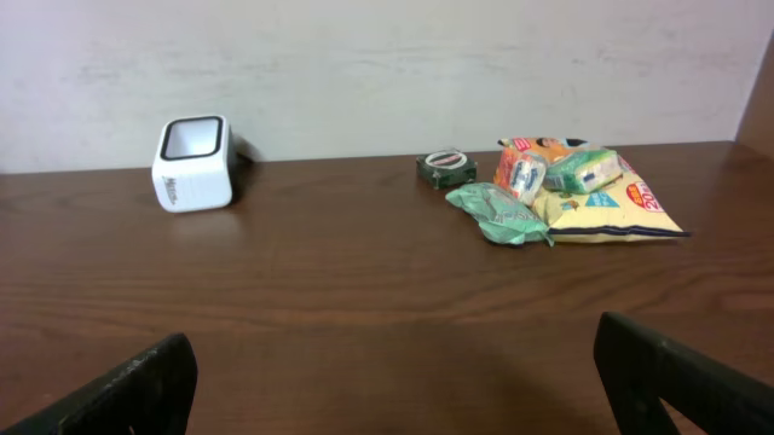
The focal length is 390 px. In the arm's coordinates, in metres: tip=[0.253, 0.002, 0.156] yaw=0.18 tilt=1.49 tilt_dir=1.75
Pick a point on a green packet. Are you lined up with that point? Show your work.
Green packet: pixel (512, 225)
Spot straight below the gripper: below the image
Gap right in the image ~ 0.123 m
Gap up in the image ~ 0.271 m
Image right, in the arm's axes = (cos(yaw), sin(yaw)) = (cos(0.18), sin(0.18)) = (0.984, 0.179)
Image up, in the arm's axes = (-sin(yaw), cos(yaw)) = (-0.179, 0.984)
Move = gap right * image right + gap up * image up = 0.123 * (0.984, 0.179) + 0.271 * (-0.179, 0.984) = (0.073, 0.289) m
Goal = tip + move = (0.253, 0.002) + (0.073, 0.289) = (0.326, 0.291) m
Distance to move = sqrt(0.073**2 + 0.289**2) = 0.298 m
Lined up (within 0.02 m)? 0.298 >= 0.02, so no
